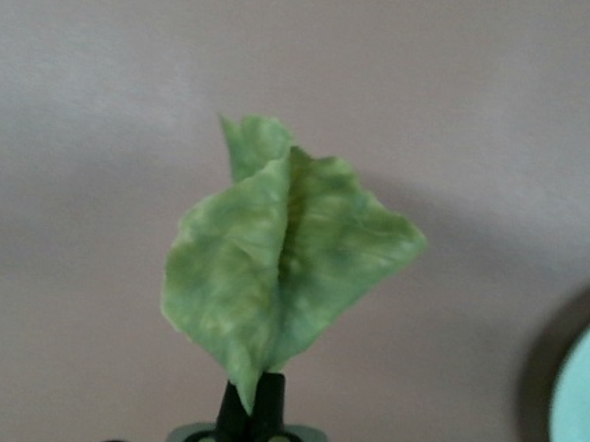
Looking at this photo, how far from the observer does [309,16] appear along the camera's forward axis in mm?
343

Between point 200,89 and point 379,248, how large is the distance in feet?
0.703

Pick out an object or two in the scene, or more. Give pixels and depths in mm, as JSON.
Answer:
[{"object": "green lettuce", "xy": [278, 251], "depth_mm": 178}]

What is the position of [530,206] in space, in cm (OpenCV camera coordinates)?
(16.2, -1.0, 36.2)

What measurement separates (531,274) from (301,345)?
0.257 metres

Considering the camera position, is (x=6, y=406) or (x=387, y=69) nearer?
(x=387, y=69)

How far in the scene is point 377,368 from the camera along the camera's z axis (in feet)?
1.229

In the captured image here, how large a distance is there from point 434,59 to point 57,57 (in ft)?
0.822

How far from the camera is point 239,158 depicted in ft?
0.672

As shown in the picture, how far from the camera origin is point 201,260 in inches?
6.90

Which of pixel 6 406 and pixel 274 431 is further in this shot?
pixel 6 406

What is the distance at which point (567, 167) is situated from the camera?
0.359 metres

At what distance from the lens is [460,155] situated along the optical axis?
1.169ft

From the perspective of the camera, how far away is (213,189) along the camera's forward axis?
0.356 meters

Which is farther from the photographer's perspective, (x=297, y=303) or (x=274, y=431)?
(x=297, y=303)

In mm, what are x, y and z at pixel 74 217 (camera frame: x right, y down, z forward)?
(-151, -2, 356)

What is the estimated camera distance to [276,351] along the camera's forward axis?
0.176 meters

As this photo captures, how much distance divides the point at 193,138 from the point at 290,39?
0.301 feet
